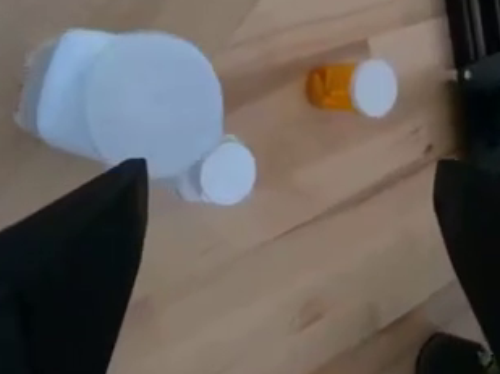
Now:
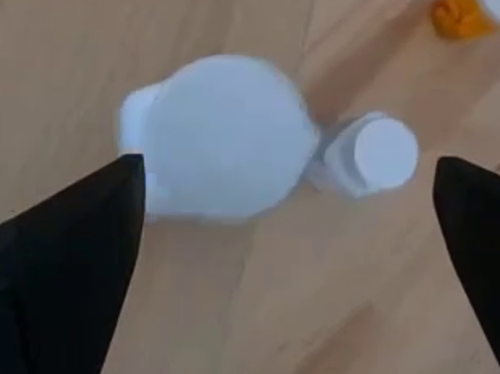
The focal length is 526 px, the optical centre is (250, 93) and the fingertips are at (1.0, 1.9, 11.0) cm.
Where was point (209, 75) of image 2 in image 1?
[163, 50]
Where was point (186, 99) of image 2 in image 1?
[137, 64]
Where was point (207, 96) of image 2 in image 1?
[155, 69]
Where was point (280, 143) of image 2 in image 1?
[195, 133]
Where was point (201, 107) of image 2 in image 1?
[146, 76]
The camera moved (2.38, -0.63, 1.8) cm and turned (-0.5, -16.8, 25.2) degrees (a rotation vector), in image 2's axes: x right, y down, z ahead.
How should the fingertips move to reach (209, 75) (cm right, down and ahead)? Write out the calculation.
Same point in image 1: (163, 50)
Lens distortion: small
Corrected for the turn = (163, 50) rotated by (0.5, 16.8, -25.2) degrees = (302, 53)
Parallax in x = 302 - 209 = 93 px
Pixels from centre = 302 - 250 = 52 px
Depth = (focal length * move right - pixels from centre * move ahead) / parallax = (526 * 2.38 - 52 * 1.8) / 93 = (1251.88 - 93.6) / 93 = 1158.28 / 93 = 12.5 cm
Right of the camera = (x - centre x) * depth / focal length = (209 - 250) * 12.5 / 526 = -1.0 cm
Down from the camera = (y - centre y) * depth / focal length = (75 - 93) * 12.5 / 526 = -0.4 cm
From the fingertips = (right, down, depth) - fingertips = (-1.0, -0.4, 12.5) - (1.0, 1.9, 11.0) = (-2.0, -2.3, 1.5) cm
Would closing now pinch that exact spot? no
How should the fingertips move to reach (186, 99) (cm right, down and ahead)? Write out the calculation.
Same point in image 1: (137, 64)
Lens distortion: small
Corrected for the turn = (137, 64) rotated by (0.5, 16.8, -25.2) degrees = (286, 77)
Parallax in x = 286 - 186 = 100 px
Pixels from centre = 286 - 250 = 36 px
Depth = (focal length * move right - pixels from centre * move ahead) / parallax = (526 * 2.38 - 36 * 1.8) / 100 = (1251.88 - 64.8) / 100 = 1187.08 / 100 = 11.9 cm
Right of the camera = (x - centre x) * depth / focal length = (186 - 250) * 11.9 / 526 = -1.4 cm
Down from the camera = (y - centre y) * depth / focal length = (99 - 93) * 11.9 / 526 = 0.1 cm
From the fingertips = (right, down, depth) - fingertips = (-1.4, 0.1, 11.9) - (1.0, 1.9, 11.0) = (-2.4, -1.8, 0.9) cm
Would closing now pinch that exact spot? maybe
